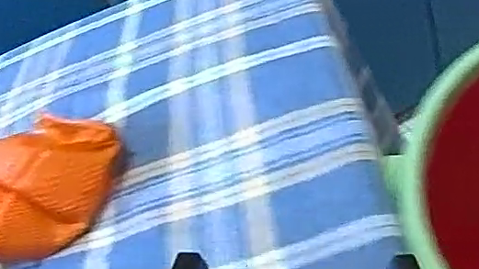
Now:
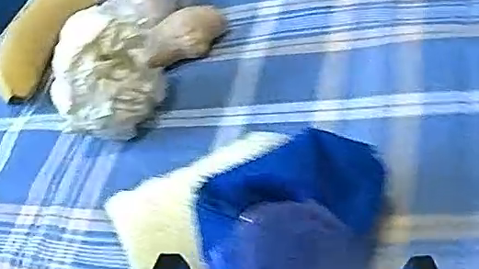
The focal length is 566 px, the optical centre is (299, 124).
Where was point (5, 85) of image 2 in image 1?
out of view
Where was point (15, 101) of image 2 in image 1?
out of view
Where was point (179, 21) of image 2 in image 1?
out of view
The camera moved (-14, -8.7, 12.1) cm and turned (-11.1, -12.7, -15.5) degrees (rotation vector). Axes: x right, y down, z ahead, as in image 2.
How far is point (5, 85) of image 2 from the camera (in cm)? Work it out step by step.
In image 1: out of view, so can't triangulate
Depth by eye: about 33.0 cm
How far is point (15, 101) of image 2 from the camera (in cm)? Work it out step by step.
In image 1: out of view, so can't triangulate
Depth by eye: about 33.7 cm
